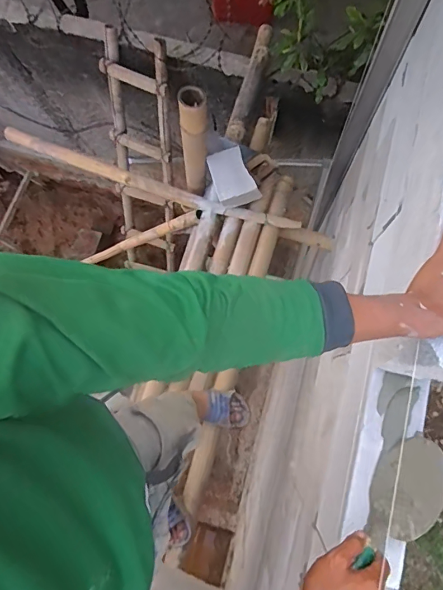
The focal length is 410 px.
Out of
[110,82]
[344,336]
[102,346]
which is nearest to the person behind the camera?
[102,346]

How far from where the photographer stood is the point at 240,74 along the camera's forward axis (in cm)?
209.3

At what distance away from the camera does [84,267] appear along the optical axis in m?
0.298

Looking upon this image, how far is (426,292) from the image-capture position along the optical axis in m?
0.465

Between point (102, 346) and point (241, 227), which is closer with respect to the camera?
point (102, 346)

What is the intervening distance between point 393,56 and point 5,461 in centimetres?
132.0

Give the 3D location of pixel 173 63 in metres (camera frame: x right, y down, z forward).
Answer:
(-0.226, -1.134, 1.957)

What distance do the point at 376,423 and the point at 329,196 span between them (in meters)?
1.479

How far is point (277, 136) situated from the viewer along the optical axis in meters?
2.371

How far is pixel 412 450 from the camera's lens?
620 millimetres

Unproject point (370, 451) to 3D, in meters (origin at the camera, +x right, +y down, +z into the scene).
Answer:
(0.238, 0.242, 0.652)

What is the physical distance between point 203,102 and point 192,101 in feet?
0.185

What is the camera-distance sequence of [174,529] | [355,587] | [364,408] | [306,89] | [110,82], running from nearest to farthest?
[355,587], [364,408], [174,529], [306,89], [110,82]

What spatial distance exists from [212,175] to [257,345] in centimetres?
134.0

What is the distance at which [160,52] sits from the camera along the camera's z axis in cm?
197.5

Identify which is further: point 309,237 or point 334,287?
point 309,237

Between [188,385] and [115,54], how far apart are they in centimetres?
177.5

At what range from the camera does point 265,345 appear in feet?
1.303

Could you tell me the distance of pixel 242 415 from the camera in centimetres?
142.2

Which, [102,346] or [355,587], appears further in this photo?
[355,587]

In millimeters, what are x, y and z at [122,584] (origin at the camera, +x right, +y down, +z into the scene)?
(-95, 287, 447)

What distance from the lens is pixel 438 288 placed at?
1.514ft

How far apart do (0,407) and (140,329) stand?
0.096 m
